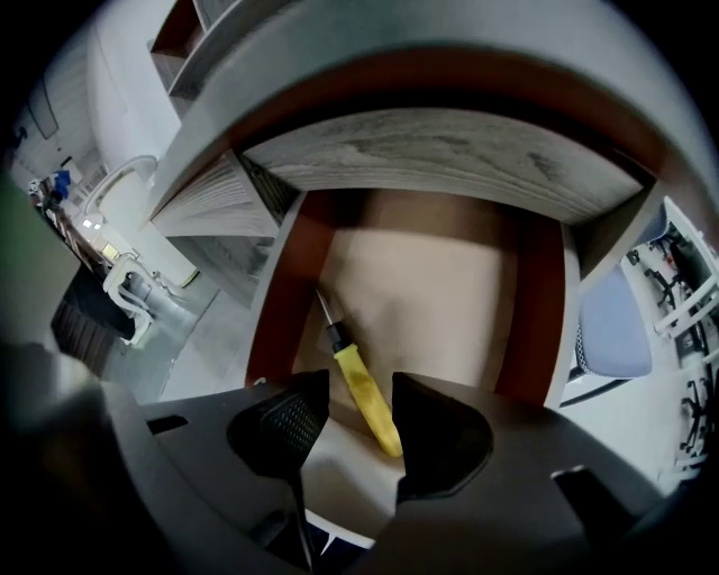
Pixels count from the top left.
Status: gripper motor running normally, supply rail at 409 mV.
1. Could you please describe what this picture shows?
A wide-angle view from a gripper shows its two black fingers around a yellow-handled tool over an open drawer in a grey wood-grain cabinet, with chairs and other furniture in the background.
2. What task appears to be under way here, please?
Picking up or placing a tool in a drawer
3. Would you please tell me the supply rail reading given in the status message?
The supply rail reading is 409 mV.
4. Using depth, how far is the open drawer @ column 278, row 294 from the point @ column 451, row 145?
0.145 metres
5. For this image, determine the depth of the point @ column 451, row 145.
0.057 metres
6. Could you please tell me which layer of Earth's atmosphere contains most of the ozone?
Most of the ozone is found in the stratosphere.
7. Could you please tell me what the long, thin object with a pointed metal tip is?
A hand tool, possibly a screwdriver
